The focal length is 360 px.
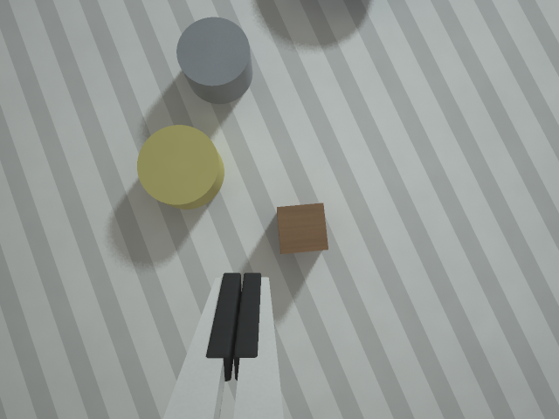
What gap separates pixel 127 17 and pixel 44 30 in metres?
0.057

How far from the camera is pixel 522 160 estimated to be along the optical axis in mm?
235

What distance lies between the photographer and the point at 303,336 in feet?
0.724

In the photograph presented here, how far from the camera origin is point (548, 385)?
219 millimetres

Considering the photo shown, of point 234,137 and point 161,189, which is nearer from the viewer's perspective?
point 161,189

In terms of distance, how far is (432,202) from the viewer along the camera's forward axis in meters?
0.232

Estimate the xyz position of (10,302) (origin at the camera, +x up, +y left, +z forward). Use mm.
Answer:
(-58, 167, 222)

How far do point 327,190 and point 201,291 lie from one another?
10.2 centimetres

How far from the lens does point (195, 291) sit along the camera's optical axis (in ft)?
0.733

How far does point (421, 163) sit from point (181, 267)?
0.554 ft

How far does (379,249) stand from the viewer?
22.8 cm

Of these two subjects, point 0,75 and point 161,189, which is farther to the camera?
point 0,75

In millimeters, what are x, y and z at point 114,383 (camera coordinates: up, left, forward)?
(-106, 100, 217)

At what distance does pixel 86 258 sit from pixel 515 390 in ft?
0.909

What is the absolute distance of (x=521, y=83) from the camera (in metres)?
0.242

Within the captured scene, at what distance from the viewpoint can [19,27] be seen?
9.59 inches
